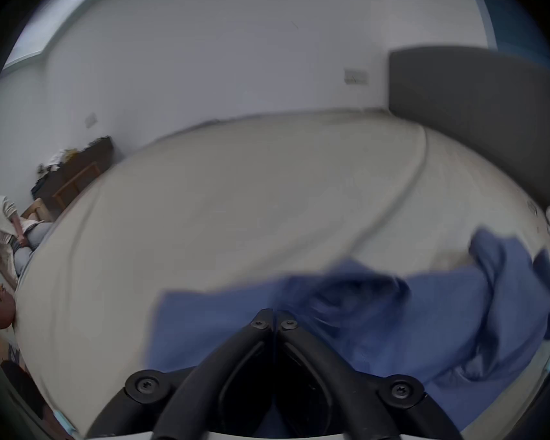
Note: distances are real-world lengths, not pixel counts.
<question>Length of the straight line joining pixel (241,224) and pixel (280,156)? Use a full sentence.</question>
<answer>A string stretched from pixel (241,224) to pixel (280,156) would measure 9.1 inches.</answer>
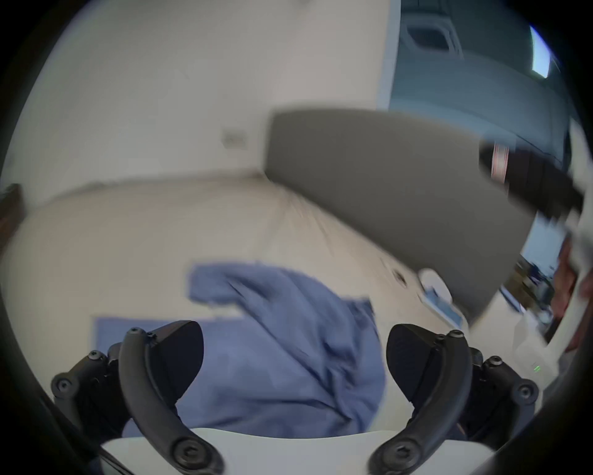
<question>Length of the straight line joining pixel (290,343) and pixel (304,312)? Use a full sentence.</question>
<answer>A string stretched from pixel (290,343) to pixel (304,312) would measure 2.6 inches.</answer>
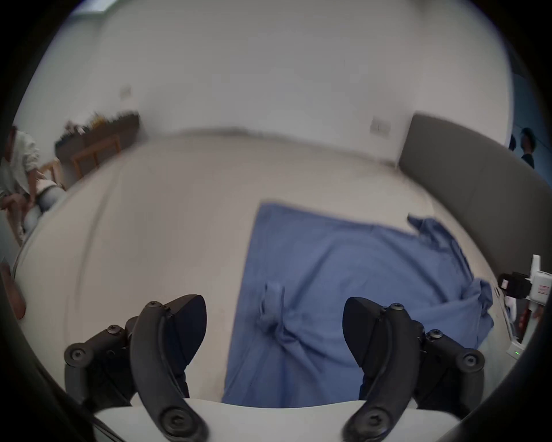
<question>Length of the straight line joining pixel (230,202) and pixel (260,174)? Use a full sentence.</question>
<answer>A string stretched from pixel (230,202) to pixel (260,174) would measure 7.9 inches.</answer>
